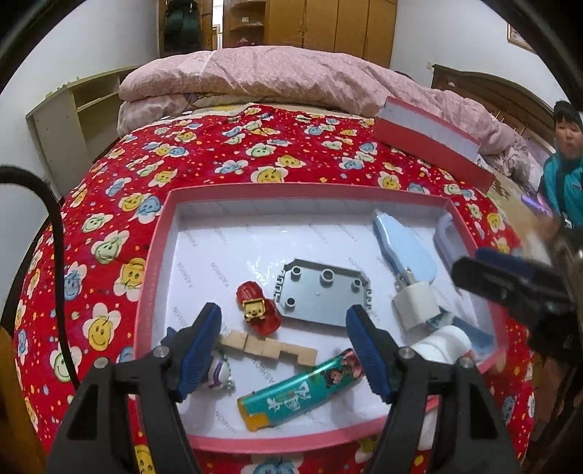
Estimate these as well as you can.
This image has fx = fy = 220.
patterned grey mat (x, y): Patterned grey mat not found.
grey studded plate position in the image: (324, 297)
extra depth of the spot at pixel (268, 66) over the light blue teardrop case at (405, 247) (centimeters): 34.5
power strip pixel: No power strip in view.
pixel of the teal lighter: (302, 394)
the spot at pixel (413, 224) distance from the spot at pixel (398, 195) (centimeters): 4.1
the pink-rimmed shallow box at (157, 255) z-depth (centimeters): 13.5
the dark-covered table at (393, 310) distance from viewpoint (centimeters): No dark-covered table in view.
